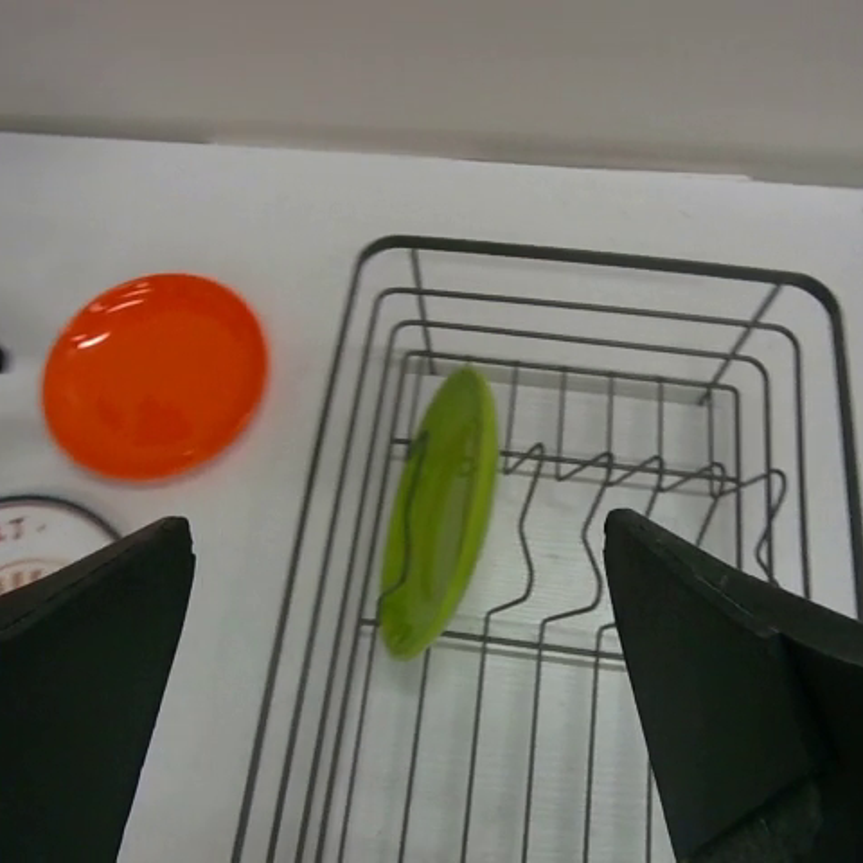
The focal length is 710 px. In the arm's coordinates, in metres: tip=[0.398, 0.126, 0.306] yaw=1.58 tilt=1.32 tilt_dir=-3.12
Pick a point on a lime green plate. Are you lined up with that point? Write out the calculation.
Lime green plate: pixel (441, 513)
Going straight down, the gripper lands at: (438, 682)
Offset right in the image: about 0.006 m
Offset up in the image: about 0.065 m
Image right, in the arm's axes = (cos(yaw), sin(yaw)) = (cos(1.58), sin(1.58)) = (-0.009, 1.000)
Image up, in the arm's axes = (-sin(yaw), cos(yaw)) = (-1.000, -0.009)
Move = offset right * image right + offset up * image up = 0.006 * (-0.009, 1.000) + 0.065 * (-1.000, -0.009) = (-0.065, 0.005) m
New position = tip + move = (0.398, 0.126) + (-0.065, 0.005) = (0.333, 0.131) m
Length of the move = sqrt((-0.065)^2 + 0.005^2) = 0.065 m
Lined up (within 0.02 m)? 0.065 >= 0.02, so no
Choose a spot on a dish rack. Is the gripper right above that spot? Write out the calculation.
Dish rack: pixel (676, 391)
Going straight down, the gripper lands at: (438, 682)
Offset right in the image: about 0.159 m
Offset up in the image: about 0.178 m
Image right, in the arm's axes = (cos(yaw), sin(yaw)) = (cos(1.58), sin(1.58)) = (-0.009, 1.000)
Image up, in the arm's axes = (-sin(yaw), cos(yaw)) = (-1.000, -0.009)
Move = offset right * image right + offset up * image up = 0.159 * (-0.009, 1.000) + 0.178 * (-1.000, -0.009) = (-0.179, 0.157) m
New position = tip + move = (0.398, 0.126) + (-0.179, 0.157) = (0.219, 0.283) m
Length of the move = sqrt((-0.179)^2 + 0.157^2) = 0.238 m
Lined up (within 0.02 m)? 0.238 >= 0.02, so no
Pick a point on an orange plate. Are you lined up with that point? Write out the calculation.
Orange plate: pixel (157, 369)
Going straight down, the gripper lands at: (438, 682)
Offset right in the image: about -0.186 m
Offset up in the image: about 0.203 m
Image right, in the arm's axes = (cos(yaw), sin(yaw)) = (cos(1.58), sin(1.58)) = (-0.009, 1.000)
Image up, in the arm's axes = (-sin(yaw), cos(yaw)) = (-1.000, -0.009)
Move = offset right * image right + offset up * image up = -0.186 * (-0.009, 1.000) + 0.203 * (-1.000, -0.009) = (-0.201, -0.188) m
New position = tip + move = (0.398, 0.126) + (-0.201, -0.188) = (0.197, -0.062) m
Length of the move = sqrt((-0.201)^2 + (-0.188)^2) = 0.275 m
Lined up (within 0.02 m)? 0.275 >= 0.02, so no
